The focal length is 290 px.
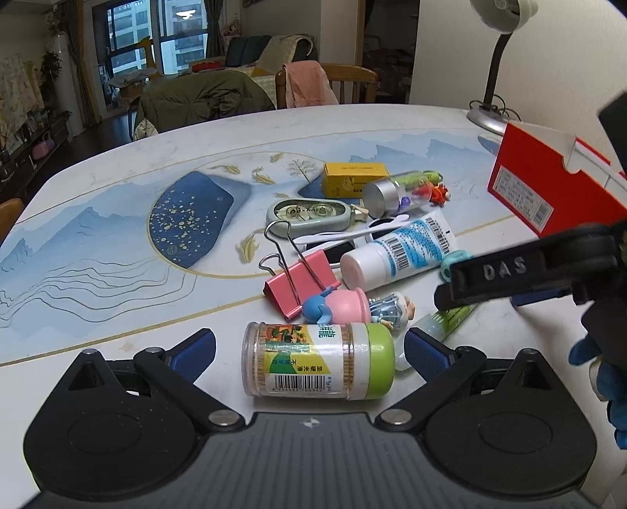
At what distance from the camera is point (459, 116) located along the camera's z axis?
0.646 m

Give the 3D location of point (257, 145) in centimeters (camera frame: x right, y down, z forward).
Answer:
(-8.4, -18.4, 43.6)

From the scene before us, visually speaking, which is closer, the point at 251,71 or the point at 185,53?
the point at 251,71

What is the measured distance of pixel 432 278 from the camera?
0.787 ft

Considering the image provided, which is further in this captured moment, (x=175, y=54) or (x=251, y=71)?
(x=175, y=54)

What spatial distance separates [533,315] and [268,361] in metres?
0.234

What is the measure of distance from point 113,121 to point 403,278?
181.40 inches

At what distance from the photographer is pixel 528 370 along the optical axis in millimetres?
73

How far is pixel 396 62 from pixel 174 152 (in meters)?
3.950

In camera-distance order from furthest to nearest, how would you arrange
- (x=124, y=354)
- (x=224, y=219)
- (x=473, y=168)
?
(x=473, y=168) → (x=224, y=219) → (x=124, y=354)

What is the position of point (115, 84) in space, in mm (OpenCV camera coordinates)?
(-2084, -1894, 2194)

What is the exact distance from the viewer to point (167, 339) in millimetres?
196

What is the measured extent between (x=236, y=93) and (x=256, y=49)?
6.834ft

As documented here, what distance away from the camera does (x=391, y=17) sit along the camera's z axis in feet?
10.366

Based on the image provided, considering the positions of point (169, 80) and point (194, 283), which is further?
point (169, 80)

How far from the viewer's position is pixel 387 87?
9.873 feet

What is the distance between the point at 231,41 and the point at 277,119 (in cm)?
420.6

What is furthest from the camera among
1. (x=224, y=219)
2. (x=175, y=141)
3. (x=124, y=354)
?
(x=175, y=141)

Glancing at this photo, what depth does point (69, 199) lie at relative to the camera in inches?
13.64

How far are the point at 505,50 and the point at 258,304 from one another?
3.603ft

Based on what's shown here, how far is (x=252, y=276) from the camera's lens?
24.1 centimetres

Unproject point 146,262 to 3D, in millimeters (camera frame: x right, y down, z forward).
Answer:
(-157, 0, 252)

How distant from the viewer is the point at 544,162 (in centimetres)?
25.2
